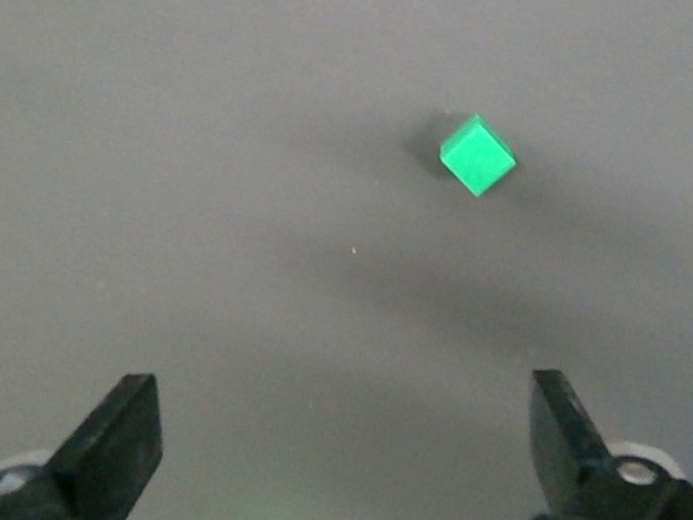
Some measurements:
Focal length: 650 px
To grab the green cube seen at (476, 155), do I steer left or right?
Right.

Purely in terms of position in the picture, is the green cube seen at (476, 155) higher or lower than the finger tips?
Higher.

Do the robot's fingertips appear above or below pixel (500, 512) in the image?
Above.

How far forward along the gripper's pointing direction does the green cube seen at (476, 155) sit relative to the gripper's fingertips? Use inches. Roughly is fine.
11 inches.

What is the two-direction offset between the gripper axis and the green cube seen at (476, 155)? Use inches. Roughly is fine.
Right by 3 inches, up by 2 inches.

